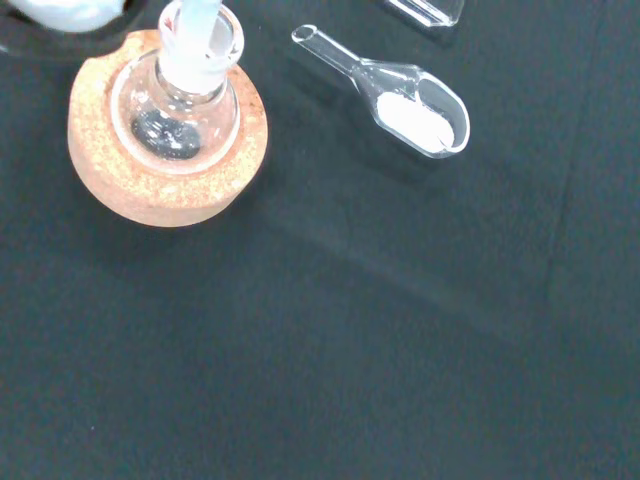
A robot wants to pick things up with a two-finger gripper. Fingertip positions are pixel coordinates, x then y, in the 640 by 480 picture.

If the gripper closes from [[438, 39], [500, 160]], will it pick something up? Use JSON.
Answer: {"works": false, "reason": "misses"}

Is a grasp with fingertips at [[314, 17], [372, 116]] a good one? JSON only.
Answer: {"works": false, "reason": "slips"}

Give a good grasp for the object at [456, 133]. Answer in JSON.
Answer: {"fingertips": [[393, 53], [457, 180]]}

